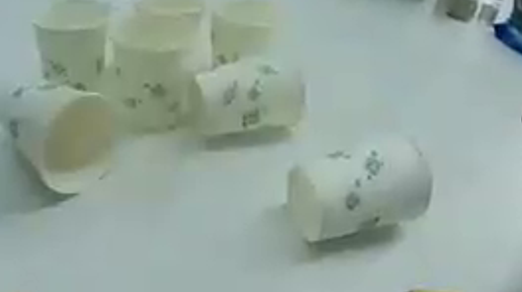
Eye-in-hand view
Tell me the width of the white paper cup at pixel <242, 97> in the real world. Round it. approximately 0.05 m
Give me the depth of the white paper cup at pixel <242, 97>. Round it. approximately 0.33 m
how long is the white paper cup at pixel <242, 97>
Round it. approximately 0.09 m
